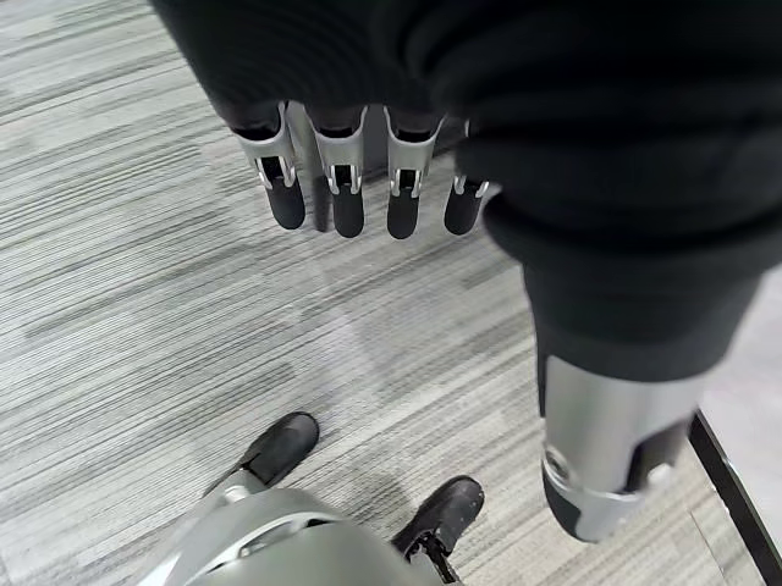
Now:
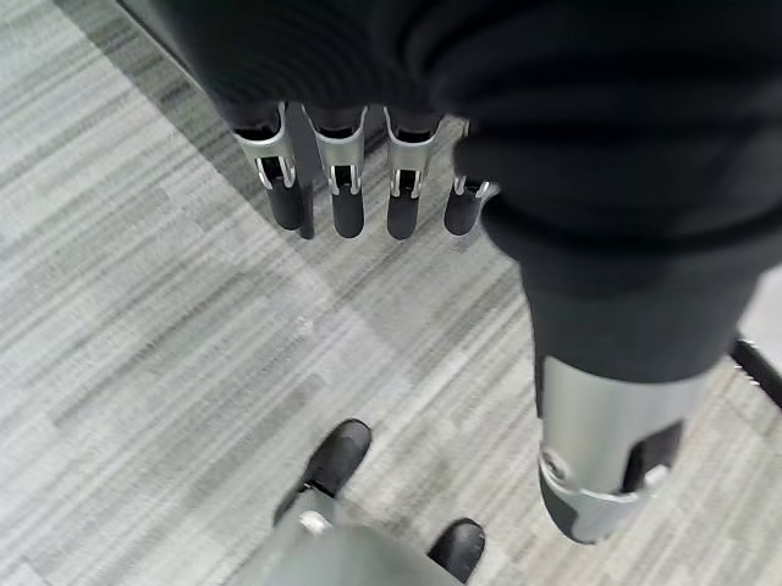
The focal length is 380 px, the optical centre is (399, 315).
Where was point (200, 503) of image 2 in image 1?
[137, 455]
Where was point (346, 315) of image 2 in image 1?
[335, 315]
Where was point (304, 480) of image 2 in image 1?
[240, 462]
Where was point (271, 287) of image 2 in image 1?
[272, 267]
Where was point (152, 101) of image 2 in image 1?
hidden
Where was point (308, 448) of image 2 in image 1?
[257, 433]
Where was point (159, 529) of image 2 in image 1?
[90, 468]
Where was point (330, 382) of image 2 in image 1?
[300, 376]
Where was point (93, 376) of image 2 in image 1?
[76, 302]
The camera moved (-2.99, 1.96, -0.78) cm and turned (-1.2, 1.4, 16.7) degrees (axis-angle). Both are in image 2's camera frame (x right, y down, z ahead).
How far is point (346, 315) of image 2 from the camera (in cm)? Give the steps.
Match in image 1: (335, 315)
Lens distortion: small
Corrected for the turn = (335, 315) rotated by (1.2, -1.4, -16.7) degrees = (327, 327)
Parallax in x = 327 - 346 = -19 px
Pixels from centre = 327 - 399 = -72 px
Depth = (focal length * move right - pixels from centre * move ahead) / parallax = (380 * (-2.99) - (-72) * (-0.78)) / (-19) = (-1136.2 - 56.16) / (-19) = -1192.36 / (-19) = 62.8 cm
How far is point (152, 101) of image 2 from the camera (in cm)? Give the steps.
Match in image 1: hidden, so can't triangulate
Depth ~ 65.9 cm
